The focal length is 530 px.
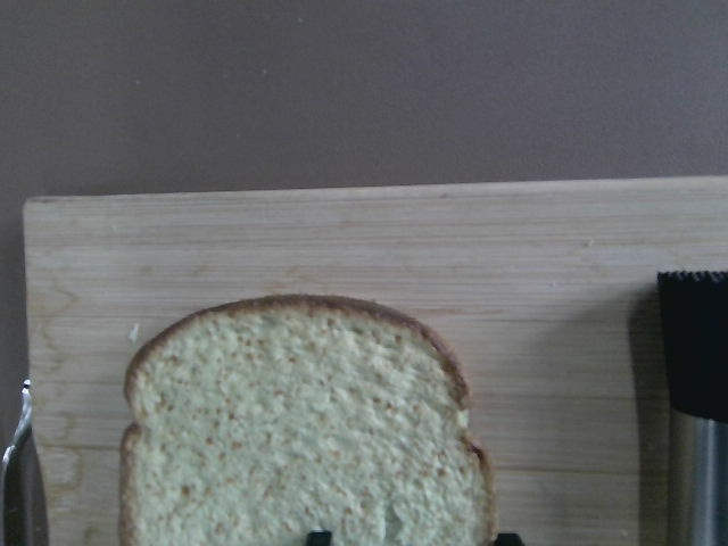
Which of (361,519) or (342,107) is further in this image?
(342,107)

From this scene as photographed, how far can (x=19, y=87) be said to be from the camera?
7.90 inches

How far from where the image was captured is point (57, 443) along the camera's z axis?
183mm

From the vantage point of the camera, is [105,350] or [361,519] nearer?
[361,519]

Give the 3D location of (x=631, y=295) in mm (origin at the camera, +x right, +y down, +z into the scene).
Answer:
(78, 7, 153)

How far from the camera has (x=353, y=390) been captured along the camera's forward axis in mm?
145

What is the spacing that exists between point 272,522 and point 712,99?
0.611 ft

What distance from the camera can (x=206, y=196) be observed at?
6.77 inches

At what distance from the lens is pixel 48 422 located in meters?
0.183

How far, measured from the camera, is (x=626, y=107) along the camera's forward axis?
170 millimetres

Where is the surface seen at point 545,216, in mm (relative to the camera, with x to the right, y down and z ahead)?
(54, -16, 157)

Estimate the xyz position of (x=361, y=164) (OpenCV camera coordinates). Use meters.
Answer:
(-0.001, -0.037, 0.182)

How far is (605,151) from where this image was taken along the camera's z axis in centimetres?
17.1

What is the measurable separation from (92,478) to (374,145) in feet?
0.493

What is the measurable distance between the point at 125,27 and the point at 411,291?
144mm

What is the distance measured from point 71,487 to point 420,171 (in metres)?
0.163

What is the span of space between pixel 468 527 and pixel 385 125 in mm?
127

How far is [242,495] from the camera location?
0.150m

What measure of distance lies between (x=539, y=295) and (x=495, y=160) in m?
0.049

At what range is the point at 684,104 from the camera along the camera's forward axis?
16.7 cm

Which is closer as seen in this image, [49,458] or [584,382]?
[584,382]
